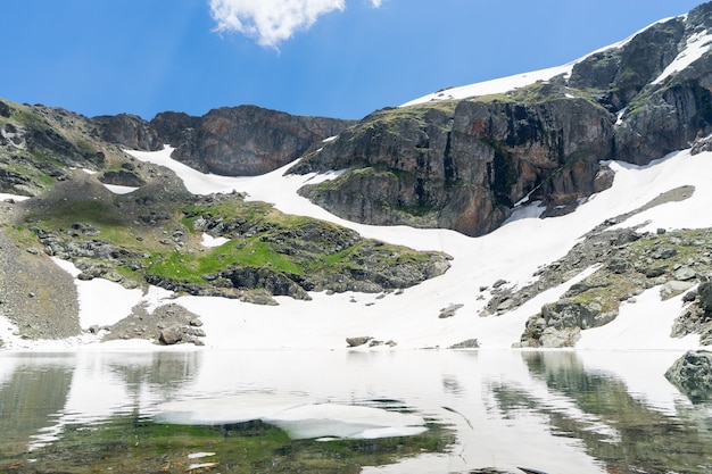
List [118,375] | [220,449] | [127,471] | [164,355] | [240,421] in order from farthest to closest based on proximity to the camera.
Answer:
[164,355]
[118,375]
[240,421]
[220,449]
[127,471]

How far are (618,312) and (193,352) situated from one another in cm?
5214

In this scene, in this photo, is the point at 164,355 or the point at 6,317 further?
the point at 6,317

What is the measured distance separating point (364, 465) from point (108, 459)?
5322 mm

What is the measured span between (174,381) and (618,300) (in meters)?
53.5

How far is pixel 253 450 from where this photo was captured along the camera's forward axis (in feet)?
36.9

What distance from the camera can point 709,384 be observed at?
71.8 feet

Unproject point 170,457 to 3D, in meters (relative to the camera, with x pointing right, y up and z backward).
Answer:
(-3.93, -4.66, -10.59)

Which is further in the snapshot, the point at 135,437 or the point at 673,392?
the point at 673,392

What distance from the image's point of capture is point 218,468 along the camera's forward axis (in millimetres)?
9602

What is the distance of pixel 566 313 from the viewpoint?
6188cm

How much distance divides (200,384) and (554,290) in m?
61.2

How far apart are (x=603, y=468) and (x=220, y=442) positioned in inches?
332

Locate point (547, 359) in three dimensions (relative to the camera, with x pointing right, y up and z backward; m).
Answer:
(16.28, -10.43, -42.62)

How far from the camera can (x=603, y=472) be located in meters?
9.08

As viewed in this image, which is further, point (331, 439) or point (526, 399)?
point (526, 399)

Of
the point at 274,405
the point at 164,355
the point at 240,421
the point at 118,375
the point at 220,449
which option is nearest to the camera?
the point at 220,449

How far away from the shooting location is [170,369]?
3638 centimetres

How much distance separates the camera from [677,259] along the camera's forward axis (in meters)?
65.9

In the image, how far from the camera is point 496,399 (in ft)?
64.2

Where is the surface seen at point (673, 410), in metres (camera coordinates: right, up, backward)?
(9.90, -5.42, -15.62)

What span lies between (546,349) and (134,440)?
53.8m

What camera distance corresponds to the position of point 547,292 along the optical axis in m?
75.1
